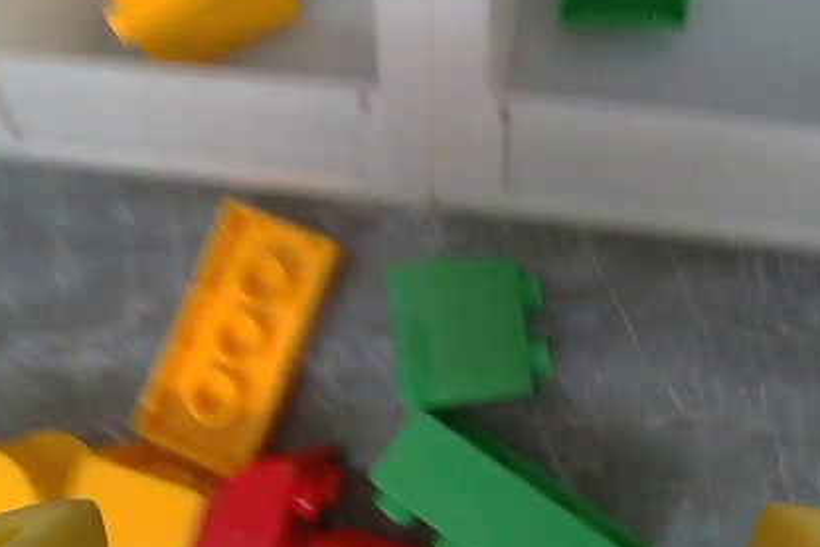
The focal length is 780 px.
If you scanned the image starting at its right edge, which would you reach last, the small green brick at 465,346 or the orange-yellow brick at 224,376?
=> the orange-yellow brick
Sweeping sideways from the photo's centre, which direction gets you to the edge without ever passing the orange-yellow brick at 224,376, right or left?
=> right
